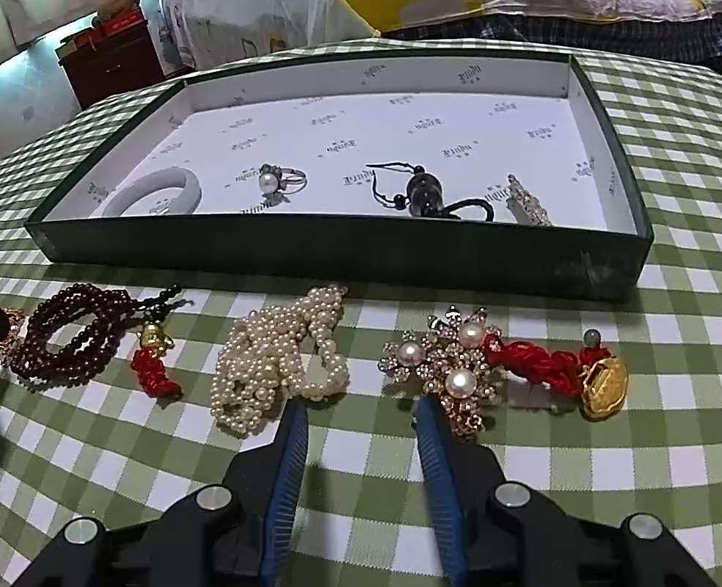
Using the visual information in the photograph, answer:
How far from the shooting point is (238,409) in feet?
0.490

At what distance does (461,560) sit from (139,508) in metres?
0.117

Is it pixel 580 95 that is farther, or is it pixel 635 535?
pixel 580 95

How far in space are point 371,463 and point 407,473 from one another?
0.012 m

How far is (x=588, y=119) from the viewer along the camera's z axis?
22.7 cm

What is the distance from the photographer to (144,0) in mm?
1766

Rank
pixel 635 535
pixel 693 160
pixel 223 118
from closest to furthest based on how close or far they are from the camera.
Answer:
pixel 635 535 < pixel 693 160 < pixel 223 118

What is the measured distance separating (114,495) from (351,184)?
0.617 ft

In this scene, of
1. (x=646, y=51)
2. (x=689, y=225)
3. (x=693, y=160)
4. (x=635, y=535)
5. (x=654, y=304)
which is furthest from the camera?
(x=646, y=51)

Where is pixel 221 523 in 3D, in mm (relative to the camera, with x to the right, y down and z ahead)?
(-25, 41, 70)

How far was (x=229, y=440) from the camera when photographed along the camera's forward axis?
14.5cm

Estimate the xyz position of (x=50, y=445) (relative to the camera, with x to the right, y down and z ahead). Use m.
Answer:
(-0.133, 0.064, 0.150)

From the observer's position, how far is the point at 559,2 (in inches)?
22.89

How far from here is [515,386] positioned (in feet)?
0.468

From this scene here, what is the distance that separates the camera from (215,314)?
0.619 feet

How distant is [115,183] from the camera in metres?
0.295

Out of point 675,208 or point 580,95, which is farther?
point 580,95

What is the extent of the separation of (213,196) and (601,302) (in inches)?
8.50

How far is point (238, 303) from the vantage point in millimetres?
191

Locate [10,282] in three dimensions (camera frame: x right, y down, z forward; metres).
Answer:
(-0.245, -0.009, 0.244)

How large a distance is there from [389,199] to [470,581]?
0.187 metres

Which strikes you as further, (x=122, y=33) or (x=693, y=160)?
(x=122, y=33)

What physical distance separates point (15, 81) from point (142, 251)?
2.547m
